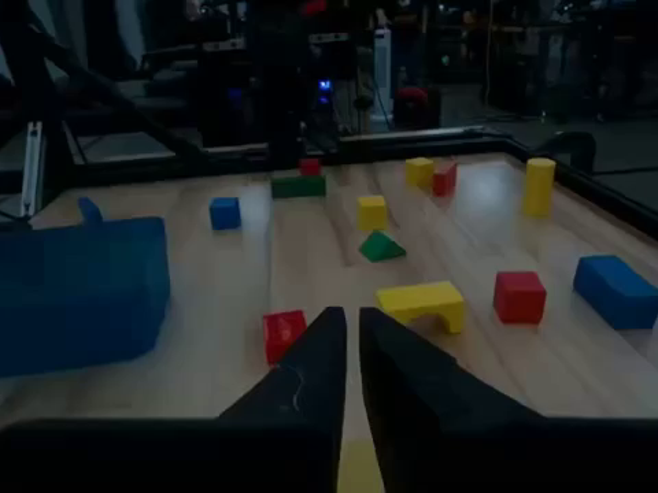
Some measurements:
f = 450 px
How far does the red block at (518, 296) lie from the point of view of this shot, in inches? 13.1 in
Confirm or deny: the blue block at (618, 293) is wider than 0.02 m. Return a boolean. true
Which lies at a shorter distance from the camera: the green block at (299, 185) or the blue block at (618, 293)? the blue block
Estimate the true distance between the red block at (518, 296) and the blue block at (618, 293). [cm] 7.2 cm
